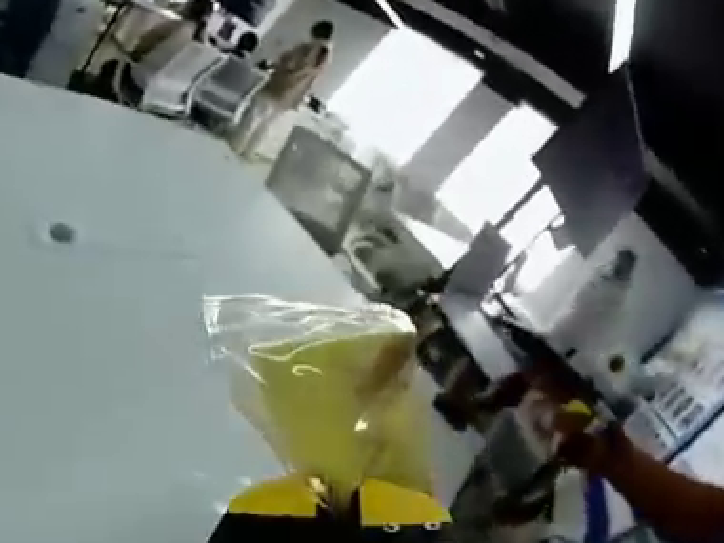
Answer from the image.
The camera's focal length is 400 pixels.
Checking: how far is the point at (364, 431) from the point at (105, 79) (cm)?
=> 254.4 centimetres.
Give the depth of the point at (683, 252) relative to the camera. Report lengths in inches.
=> 93.3 inches.
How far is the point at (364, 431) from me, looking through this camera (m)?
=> 0.117 metres.
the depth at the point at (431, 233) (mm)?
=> 2285 millimetres.
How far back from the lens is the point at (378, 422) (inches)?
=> 4.7 inches.
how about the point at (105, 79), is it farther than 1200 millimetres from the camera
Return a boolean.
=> True
